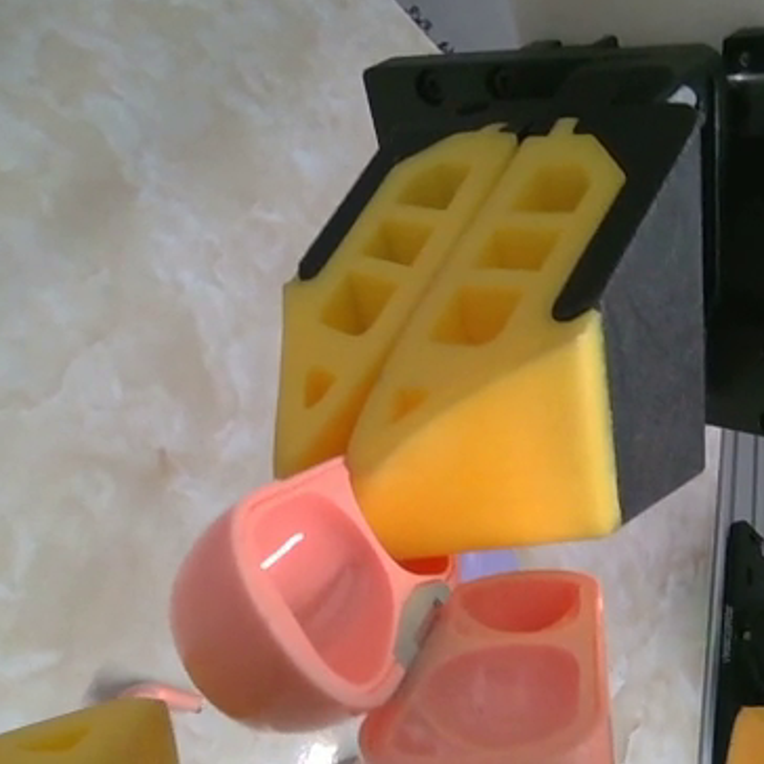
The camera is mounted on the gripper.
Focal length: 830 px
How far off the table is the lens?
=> 0.288m
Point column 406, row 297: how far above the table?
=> 0.216m
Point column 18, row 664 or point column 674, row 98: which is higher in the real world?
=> point column 674, row 98
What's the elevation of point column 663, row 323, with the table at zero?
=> 0.238m
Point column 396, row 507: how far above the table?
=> 0.213m
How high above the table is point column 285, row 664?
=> 0.230m
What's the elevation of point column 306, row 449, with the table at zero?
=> 0.207m
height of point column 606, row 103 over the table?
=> 0.240m
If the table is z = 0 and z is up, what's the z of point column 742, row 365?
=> 0.230m
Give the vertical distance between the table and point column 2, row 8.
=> 0.000m
